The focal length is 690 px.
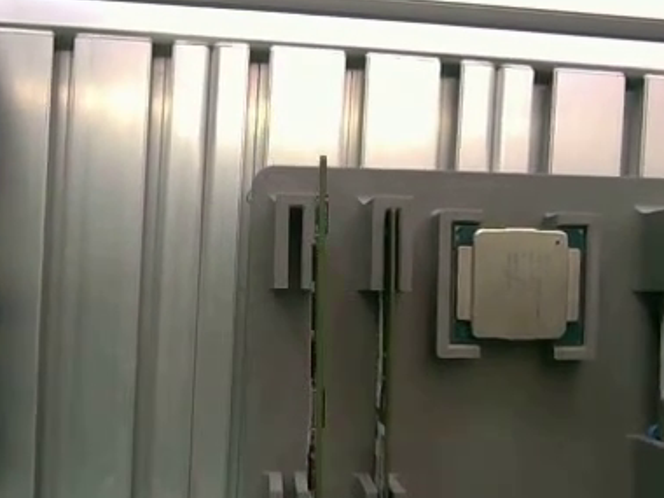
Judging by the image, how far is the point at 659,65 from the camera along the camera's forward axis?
12.17 inches

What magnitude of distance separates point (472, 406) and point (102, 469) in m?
0.155

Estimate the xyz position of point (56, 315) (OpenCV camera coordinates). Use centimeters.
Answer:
(-11.3, 2.7, 27.4)

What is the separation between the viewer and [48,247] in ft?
0.903

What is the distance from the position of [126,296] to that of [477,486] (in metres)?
0.164

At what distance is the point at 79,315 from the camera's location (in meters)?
0.274

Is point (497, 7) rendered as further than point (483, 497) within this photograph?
Yes

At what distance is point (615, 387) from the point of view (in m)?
0.289

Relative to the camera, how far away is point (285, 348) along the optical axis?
0.906 ft

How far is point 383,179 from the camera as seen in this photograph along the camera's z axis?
28.5 centimetres

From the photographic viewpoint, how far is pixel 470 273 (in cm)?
27.3

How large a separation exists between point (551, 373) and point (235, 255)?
0.456 ft

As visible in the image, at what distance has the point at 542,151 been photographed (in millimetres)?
306

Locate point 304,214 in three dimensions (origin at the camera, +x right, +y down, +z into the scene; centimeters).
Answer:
(-1.0, -1.3, 25.8)

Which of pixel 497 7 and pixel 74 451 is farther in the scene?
pixel 497 7

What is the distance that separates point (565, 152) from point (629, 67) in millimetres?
47

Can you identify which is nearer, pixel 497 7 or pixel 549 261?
pixel 549 261

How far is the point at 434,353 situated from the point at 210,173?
4.63 inches

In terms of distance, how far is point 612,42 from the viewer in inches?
12.10

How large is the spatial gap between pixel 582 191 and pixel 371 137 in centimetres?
9.0

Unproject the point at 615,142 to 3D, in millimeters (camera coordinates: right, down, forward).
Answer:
(120, -45, 304)
